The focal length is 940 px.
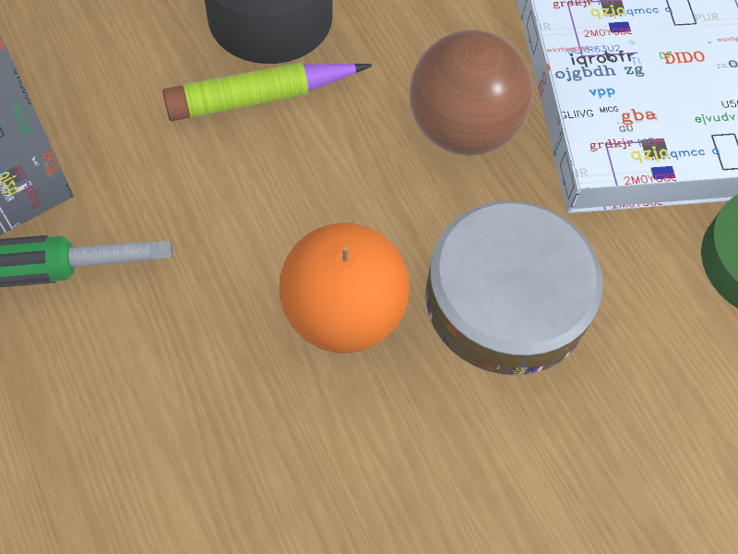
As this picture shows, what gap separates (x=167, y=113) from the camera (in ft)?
1.708

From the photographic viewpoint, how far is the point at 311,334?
1.440 feet

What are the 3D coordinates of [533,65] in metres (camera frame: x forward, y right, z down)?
(0.558, 0.098, -0.126)

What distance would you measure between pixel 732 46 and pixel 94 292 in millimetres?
382

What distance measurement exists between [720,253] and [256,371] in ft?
0.806

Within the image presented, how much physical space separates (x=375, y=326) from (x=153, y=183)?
0.534ft

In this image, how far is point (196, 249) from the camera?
49.6 centimetres

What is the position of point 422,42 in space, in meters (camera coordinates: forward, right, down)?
(0.567, 0.033, -0.142)

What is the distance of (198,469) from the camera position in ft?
1.451

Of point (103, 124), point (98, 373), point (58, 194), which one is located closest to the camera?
point (98, 373)

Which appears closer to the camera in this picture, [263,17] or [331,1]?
[263,17]

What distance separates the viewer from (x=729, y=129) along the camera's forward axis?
0.513 m

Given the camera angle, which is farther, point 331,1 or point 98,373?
point 331,1

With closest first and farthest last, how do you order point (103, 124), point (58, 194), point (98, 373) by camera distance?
1. point (98, 373)
2. point (58, 194)
3. point (103, 124)

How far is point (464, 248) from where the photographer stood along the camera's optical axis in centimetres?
46.2

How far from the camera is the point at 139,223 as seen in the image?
1.646 ft

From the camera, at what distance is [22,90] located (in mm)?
425

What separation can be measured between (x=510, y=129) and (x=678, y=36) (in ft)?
0.433

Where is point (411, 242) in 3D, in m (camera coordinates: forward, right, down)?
(0.503, 0.023, -0.019)

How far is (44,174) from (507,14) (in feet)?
0.959

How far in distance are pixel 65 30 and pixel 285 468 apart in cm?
30.0

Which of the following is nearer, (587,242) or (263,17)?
(587,242)

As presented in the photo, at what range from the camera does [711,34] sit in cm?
54.4
